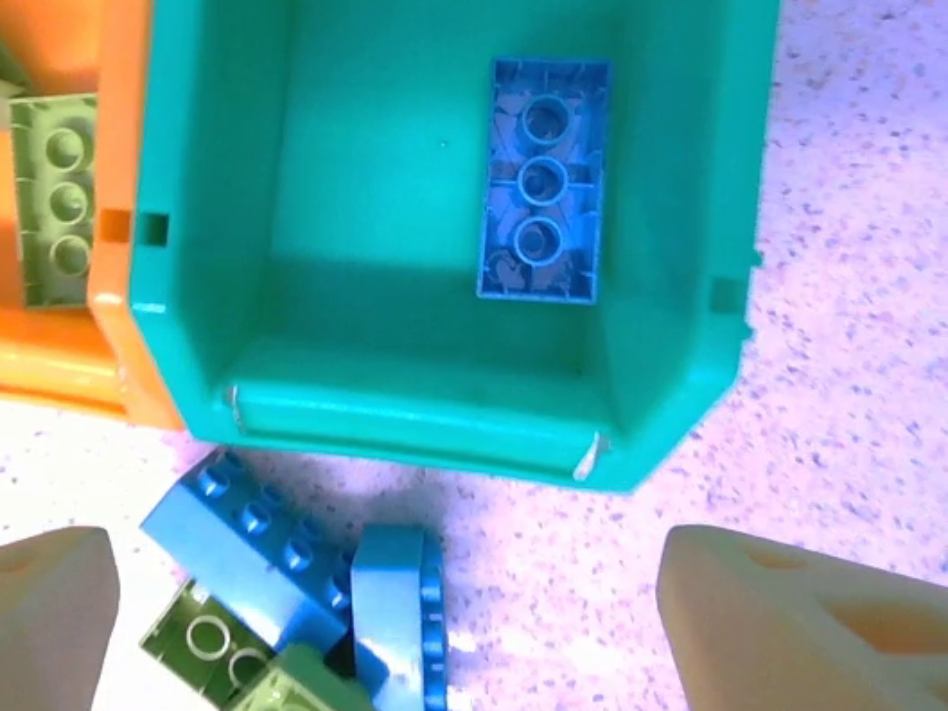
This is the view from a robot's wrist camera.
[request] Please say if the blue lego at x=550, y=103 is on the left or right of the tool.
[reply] Aligning the TCP with the blue lego at x=550, y=103 requires a shift to the right.
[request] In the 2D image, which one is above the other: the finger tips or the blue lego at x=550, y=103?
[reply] The blue lego at x=550, y=103 appears above the finger tips in the 2D image.
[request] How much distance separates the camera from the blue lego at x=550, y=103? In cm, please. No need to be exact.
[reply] Seen from the camera, the blue lego at x=550, y=103 lies at a depth of 19 cm.
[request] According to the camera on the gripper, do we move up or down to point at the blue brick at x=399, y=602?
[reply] In the camera picture, the jaws need to travel toward the blue brick at x=399, y=602 by going down.
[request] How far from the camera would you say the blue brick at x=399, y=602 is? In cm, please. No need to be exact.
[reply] Relative to the camera, the blue brick at x=399, y=602 sits at a depth of 19 cm.
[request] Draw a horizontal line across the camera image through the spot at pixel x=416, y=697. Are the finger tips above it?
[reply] Yes.
